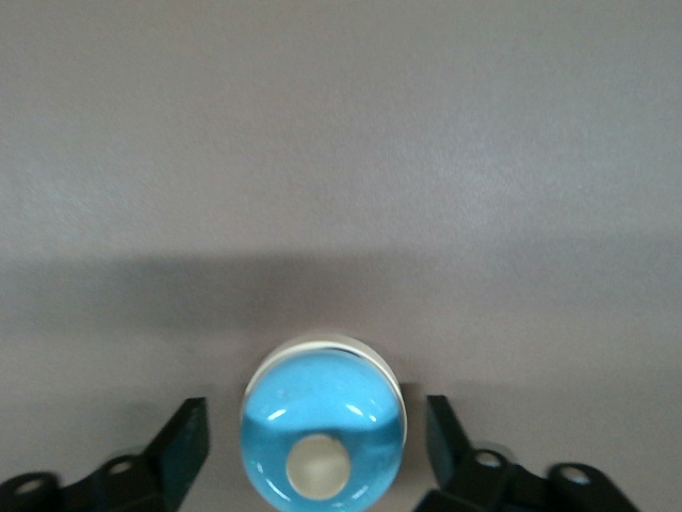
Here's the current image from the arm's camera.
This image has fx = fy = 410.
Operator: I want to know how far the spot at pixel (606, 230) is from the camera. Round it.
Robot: 16 centimetres.
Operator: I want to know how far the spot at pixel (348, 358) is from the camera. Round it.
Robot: 14 centimetres.
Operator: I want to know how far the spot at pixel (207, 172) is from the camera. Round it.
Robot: 16 centimetres.
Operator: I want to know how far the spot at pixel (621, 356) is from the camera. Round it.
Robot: 16 centimetres.
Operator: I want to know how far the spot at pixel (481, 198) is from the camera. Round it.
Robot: 16 centimetres.
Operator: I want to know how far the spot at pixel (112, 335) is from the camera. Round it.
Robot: 16 centimetres.
